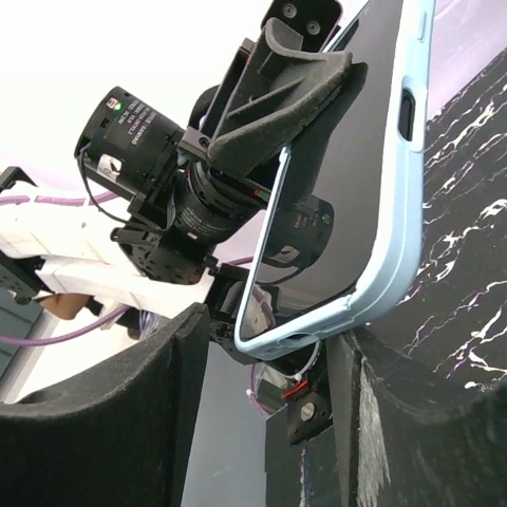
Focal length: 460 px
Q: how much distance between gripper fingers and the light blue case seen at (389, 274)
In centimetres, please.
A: ~6.4 centimetres
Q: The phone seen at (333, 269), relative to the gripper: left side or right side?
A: right
